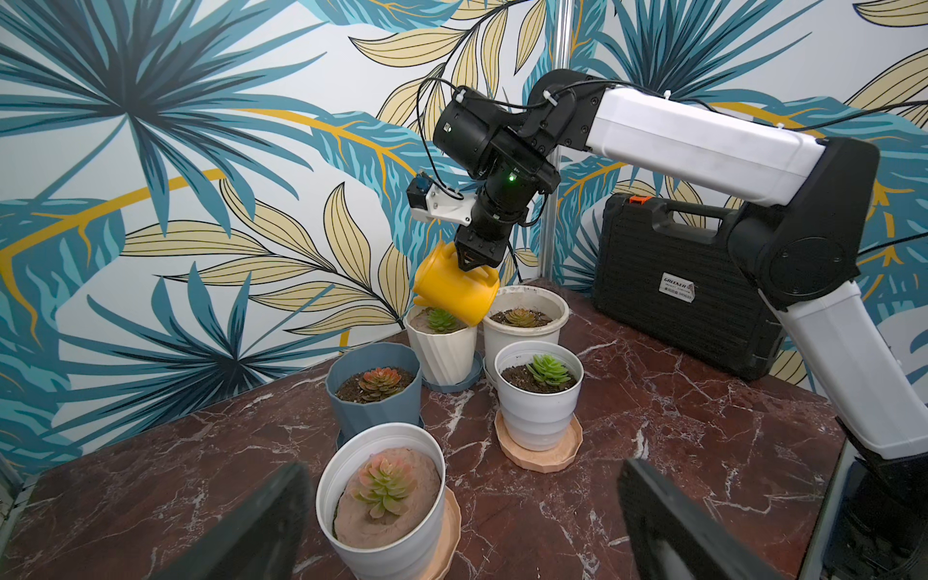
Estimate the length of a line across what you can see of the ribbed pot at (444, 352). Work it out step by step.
Real span ≈ 11.9 cm
Edge pixels: (410, 343), (474, 351)
Apparent span = √((474 − 410)² + (351 − 343)²) = 64 px
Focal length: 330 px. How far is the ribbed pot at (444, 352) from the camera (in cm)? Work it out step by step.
Depth = focal length × real span / apparent span = 330 × 11.9 / 64 = 61.4 cm
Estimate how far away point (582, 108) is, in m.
0.306
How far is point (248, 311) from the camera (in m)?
0.620
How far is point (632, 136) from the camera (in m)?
0.310
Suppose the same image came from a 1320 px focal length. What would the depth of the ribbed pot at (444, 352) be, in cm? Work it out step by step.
Depth = focal length × real span / apparent span = 1320 × 11.9 / 64 = 245.4 cm
